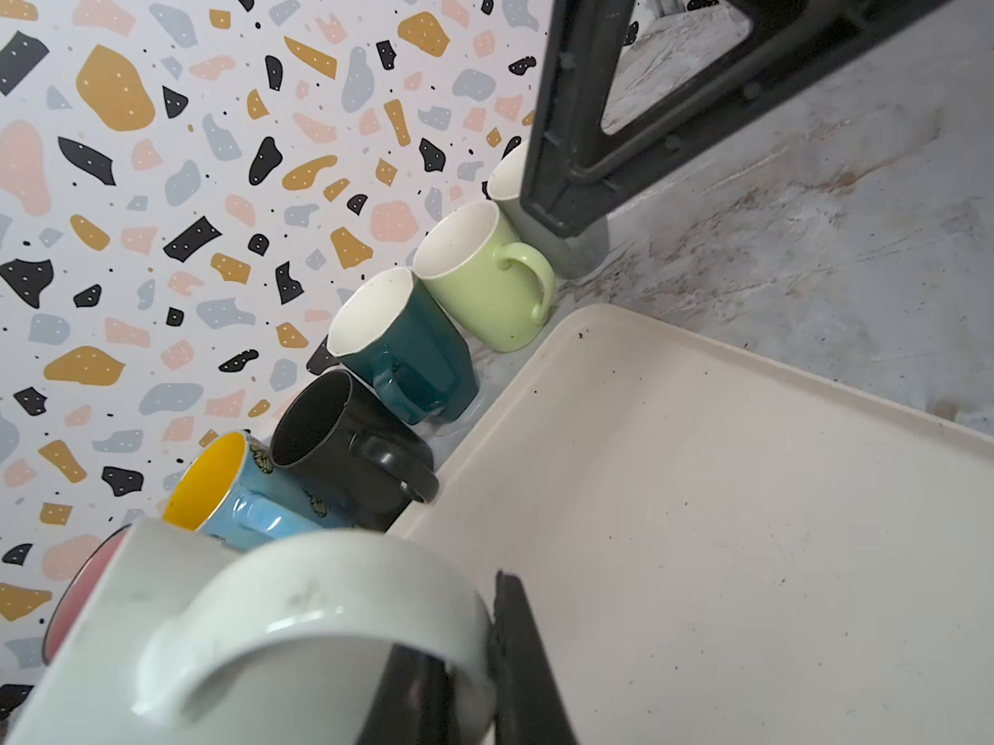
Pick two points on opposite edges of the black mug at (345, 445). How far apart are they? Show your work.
Actual size ≈ 12.5 cm
Edges: (291, 403), (418, 501)
Size in pixels = √((418 − 291)² + (501 − 403)²) = 160 px
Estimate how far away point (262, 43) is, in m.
0.504
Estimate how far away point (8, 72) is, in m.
0.419
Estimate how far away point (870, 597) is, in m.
0.201
